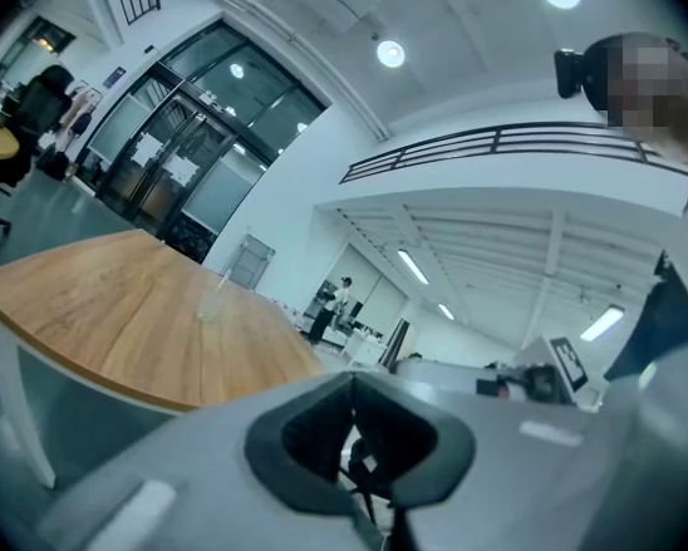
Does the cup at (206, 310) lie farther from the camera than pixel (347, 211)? no
